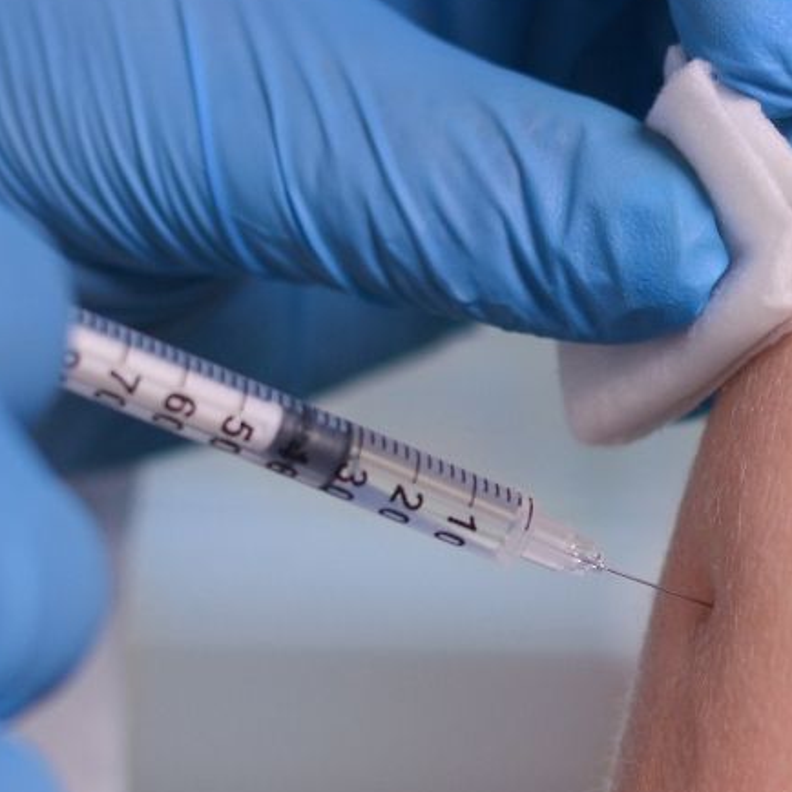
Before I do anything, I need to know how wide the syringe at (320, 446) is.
0.7 cm
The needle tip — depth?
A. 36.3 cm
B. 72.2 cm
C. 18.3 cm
C.
